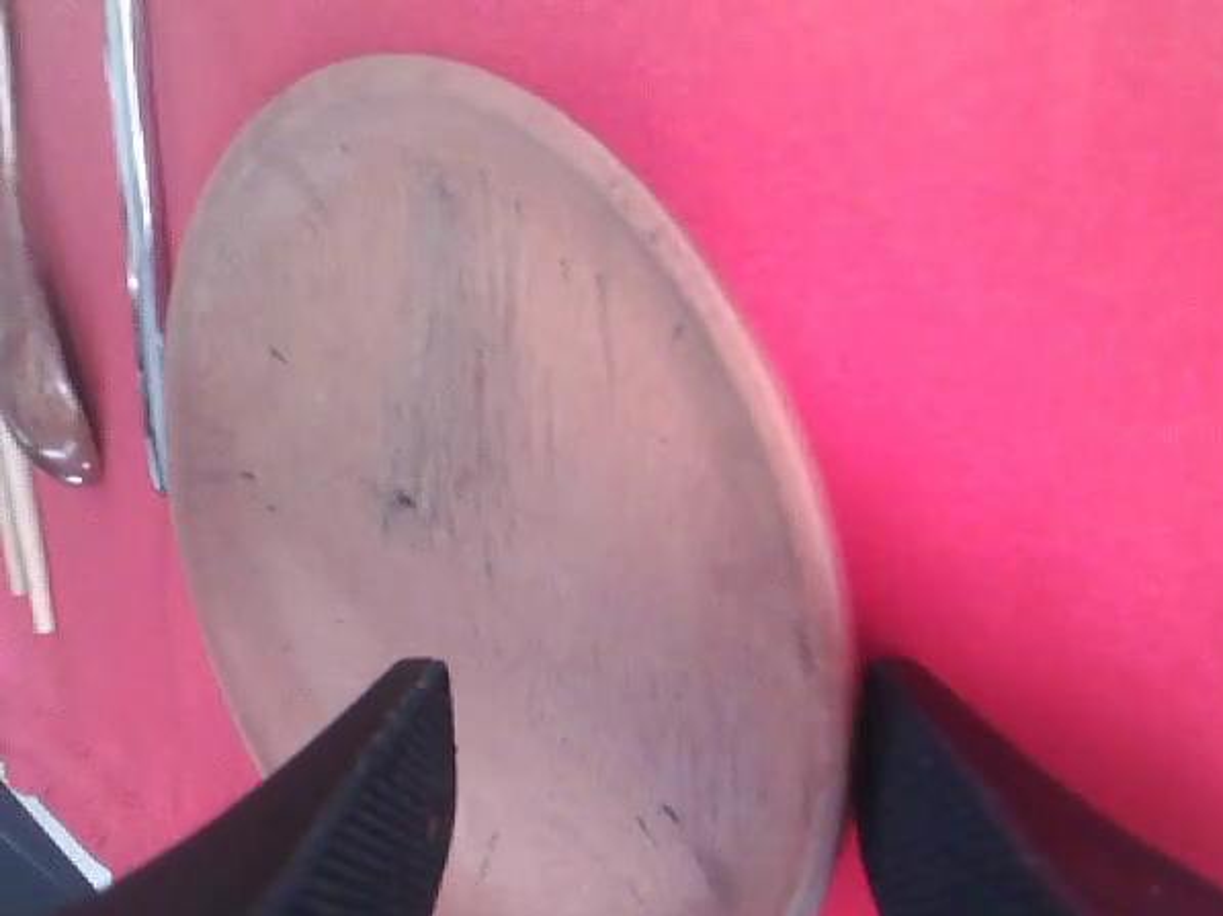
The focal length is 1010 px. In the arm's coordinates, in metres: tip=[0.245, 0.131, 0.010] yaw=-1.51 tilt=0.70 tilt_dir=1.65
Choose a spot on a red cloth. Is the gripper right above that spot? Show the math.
Red cloth: pixel (1004, 226)
Where the gripper would land: (702, 707)
Gap right in the image ≈ 0.024 m
Gap up in the image ≈ 0.061 m
Image right, in the arm's axes = (cos(yaw), sin(yaw)) = (cos(-1.51), sin(-1.51)) = (0.061, -0.998)
Image up, in the arm's axes = (-sin(yaw), cos(yaw)) = (0.998, 0.061)
Move = gap right × image right + gap up × image up = 0.024 × (0.061, -0.998) + 0.061 × (0.998, 0.061) = (0.062, -0.020) m
New position = tip + move = (0.245, 0.131) + (0.062, -0.020) = (0.307, 0.111) m
Distance to move = √(0.062² + (-0.020)²) = 0.065 m
Lined up (within 0.02 m)? 0.065 ≥ 0.02, so no
